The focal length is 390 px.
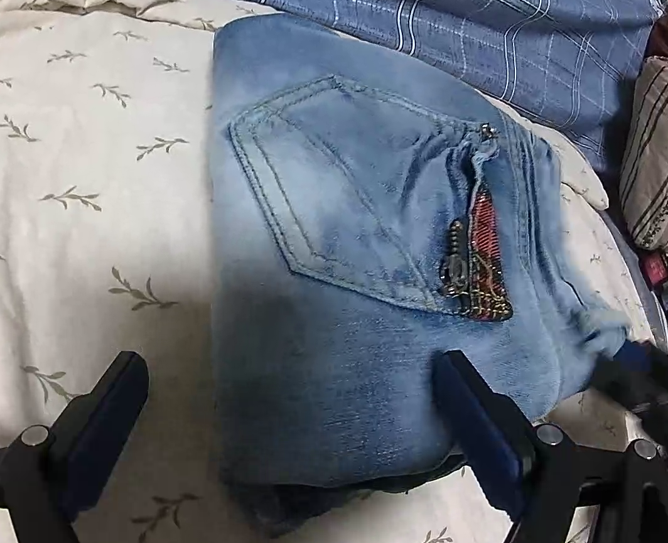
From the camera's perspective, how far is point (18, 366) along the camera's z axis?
9.1 cm

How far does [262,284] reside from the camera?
0.11 meters

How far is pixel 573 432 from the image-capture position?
0.693ft

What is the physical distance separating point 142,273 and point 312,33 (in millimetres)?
140

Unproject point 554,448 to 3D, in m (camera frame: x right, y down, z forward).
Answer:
(0.050, 0.039, 0.069)

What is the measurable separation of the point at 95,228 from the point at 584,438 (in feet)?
1.05

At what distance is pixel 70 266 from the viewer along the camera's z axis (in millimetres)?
115

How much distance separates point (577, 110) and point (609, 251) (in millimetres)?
226

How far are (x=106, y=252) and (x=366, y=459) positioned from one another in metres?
0.11

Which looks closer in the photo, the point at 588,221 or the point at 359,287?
the point at 359,287

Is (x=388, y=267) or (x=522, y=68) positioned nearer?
(x=388, y=267)

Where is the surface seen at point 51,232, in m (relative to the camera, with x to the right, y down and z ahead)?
(-0.105, -0.013, 0.116)

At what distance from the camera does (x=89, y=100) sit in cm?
15.4

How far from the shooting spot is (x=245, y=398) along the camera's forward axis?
100 mm

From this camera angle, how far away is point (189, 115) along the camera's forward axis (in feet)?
0.59

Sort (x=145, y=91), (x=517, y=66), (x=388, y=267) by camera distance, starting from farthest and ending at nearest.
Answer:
1. (x=517, y=66)
2. (x=145, y=91)
3. (x=388, y=267)

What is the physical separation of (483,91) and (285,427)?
1.432ft

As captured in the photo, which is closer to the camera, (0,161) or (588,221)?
(0,161)

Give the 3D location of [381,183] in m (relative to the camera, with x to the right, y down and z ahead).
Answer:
(0.018, -0.033, 0.142)

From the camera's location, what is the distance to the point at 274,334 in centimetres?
10.5

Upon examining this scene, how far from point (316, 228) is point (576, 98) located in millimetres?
559

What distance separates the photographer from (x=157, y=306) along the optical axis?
12.7cm

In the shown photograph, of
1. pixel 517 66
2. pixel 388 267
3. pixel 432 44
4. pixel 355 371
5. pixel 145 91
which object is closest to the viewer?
pixel 355 371
